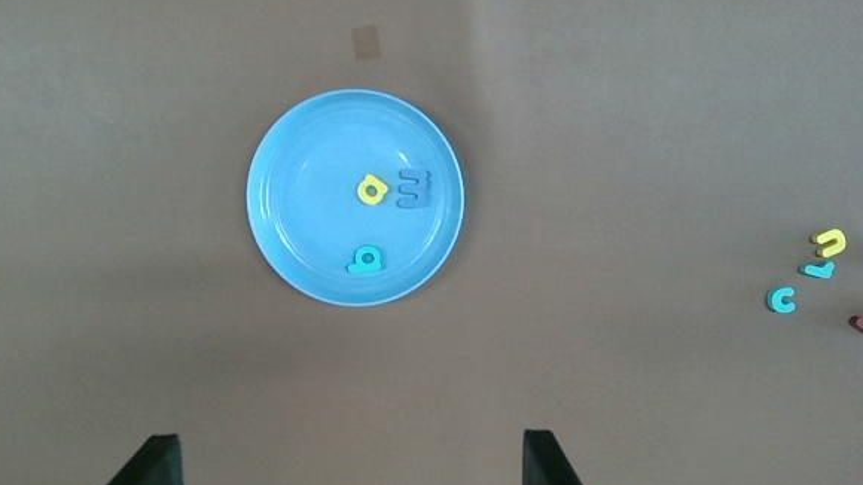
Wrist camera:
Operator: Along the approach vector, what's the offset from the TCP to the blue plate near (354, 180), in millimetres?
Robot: That'd be 385 millimetres.
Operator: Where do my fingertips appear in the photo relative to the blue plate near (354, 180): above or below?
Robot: The fingertips appear below the blue plate near (354, 180) in the photo.
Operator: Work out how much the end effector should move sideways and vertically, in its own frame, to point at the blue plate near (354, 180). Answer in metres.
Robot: It's 0.025 metres to the left and 0.070 metres up.
